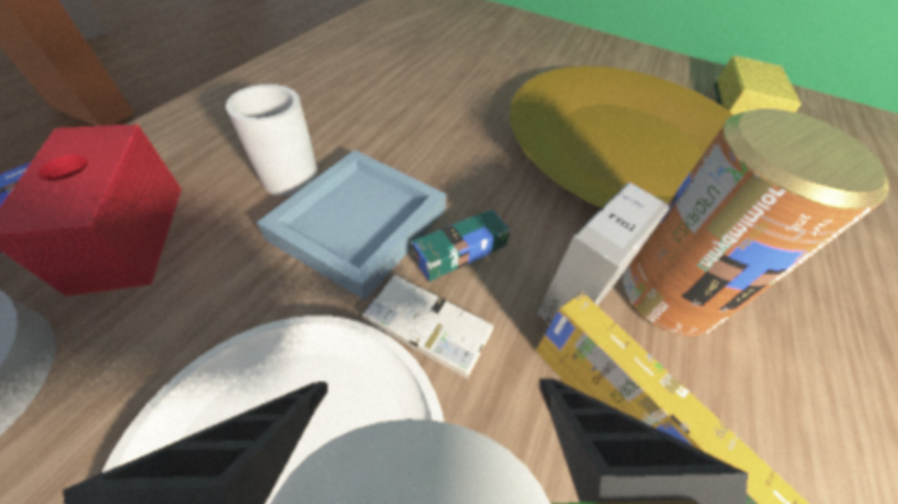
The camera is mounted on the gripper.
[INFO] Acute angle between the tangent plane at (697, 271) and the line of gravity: 0 degrees
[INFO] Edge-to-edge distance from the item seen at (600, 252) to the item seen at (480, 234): 0.047 m
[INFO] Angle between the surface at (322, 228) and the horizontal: 0 degrees
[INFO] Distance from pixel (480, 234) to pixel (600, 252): 0.093 m
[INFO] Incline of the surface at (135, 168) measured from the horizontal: 90 degrees
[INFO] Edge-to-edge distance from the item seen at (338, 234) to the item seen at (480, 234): 0.006 m
